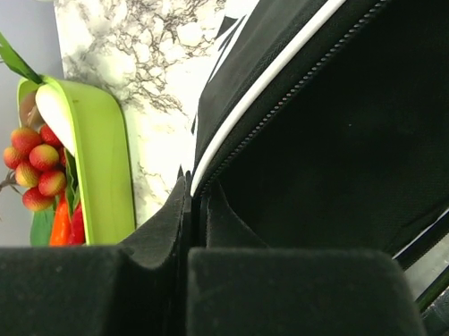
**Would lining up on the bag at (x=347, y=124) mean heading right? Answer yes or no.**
yes

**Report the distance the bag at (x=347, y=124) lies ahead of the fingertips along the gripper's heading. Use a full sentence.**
Along the gripper's pointing direction, the bag at (x=347, y=124) lies ahead of the fingertips by 61 millimetres.

